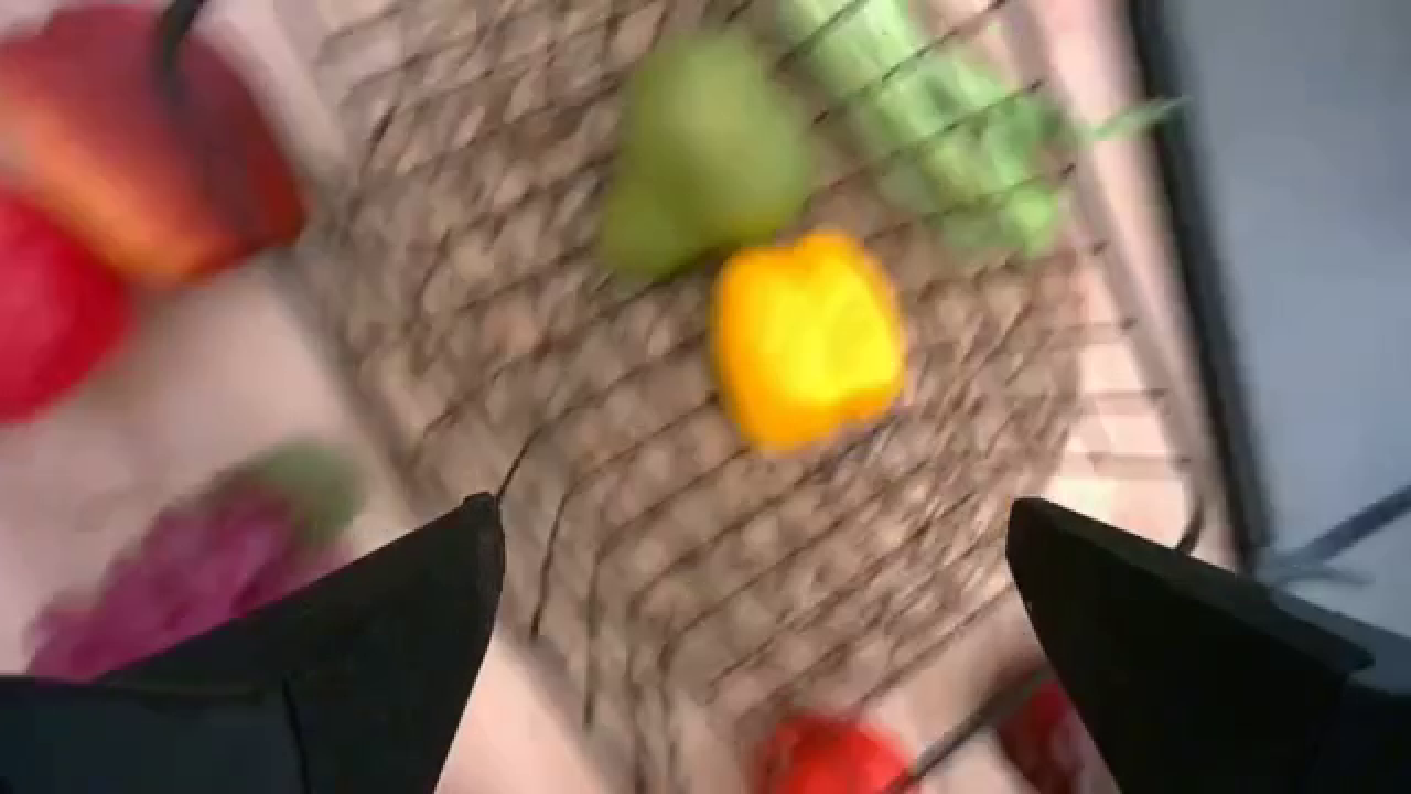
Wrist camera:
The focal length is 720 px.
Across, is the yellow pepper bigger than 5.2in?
Nope
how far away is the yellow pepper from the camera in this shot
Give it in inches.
Roughly 10in
